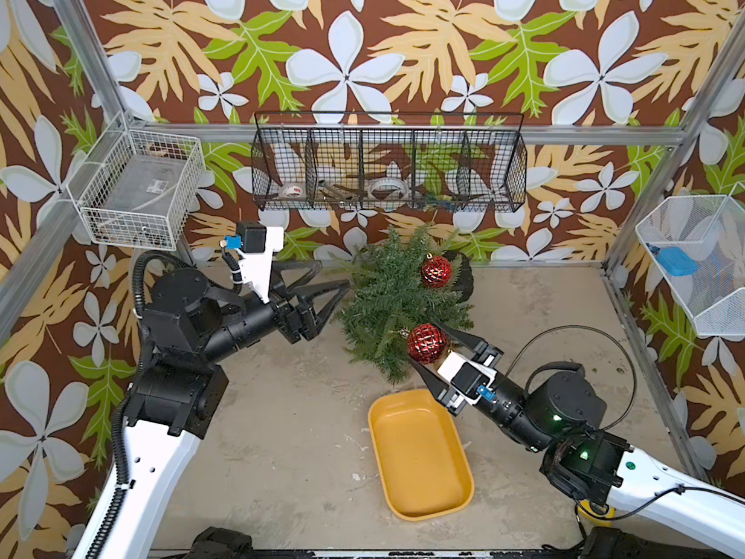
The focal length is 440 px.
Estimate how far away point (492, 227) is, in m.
1.190
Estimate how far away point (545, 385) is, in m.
0.490
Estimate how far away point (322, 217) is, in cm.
115.0
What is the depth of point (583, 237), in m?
1.195
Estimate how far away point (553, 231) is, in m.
1.196
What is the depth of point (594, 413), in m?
0.476
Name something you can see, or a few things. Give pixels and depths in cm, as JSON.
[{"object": "red faceted ball ornament", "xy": [436, 272], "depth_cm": 72.5}, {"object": "black tree pot", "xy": [465, 283], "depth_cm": 111.0}, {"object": "yellow plastic tray", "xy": [407, 429], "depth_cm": 91.6}, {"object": "white tape roll", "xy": [384, 186], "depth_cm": 100.5}]
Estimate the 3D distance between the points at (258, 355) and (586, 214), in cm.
89.6
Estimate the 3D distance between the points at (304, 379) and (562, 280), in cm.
73.8
